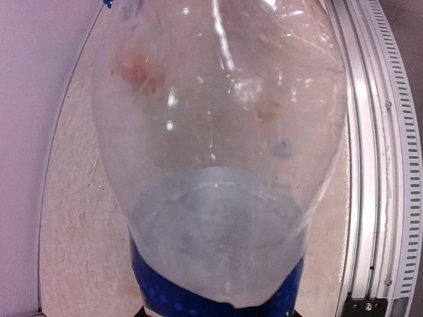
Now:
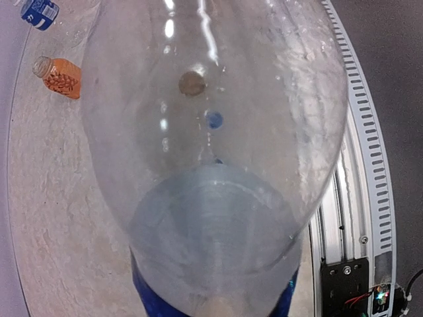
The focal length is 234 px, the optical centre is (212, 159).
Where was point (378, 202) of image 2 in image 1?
[408, 251]
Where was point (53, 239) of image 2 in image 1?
[89, 222]
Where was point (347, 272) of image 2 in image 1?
[368, 308]
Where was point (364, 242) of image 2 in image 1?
[388, 284]
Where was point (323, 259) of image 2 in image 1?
[349, 293]
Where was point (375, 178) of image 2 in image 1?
[410, 229]
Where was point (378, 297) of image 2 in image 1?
out of view
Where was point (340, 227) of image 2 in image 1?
[371, 267]
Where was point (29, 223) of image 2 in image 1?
[66, 200]
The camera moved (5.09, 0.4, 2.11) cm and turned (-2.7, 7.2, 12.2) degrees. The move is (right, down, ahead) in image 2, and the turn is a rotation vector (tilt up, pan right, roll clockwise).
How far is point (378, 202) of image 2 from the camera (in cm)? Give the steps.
Same point in image 1: (408, 251)
Lens distortion: too large to triangulate
Estimated depth ≈ 25.8 cm
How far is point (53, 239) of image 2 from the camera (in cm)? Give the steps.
Same point in image 1: (89, 222)
Lens distortion: too large to triangulate
Estimated depth ≈ 39.4 cm
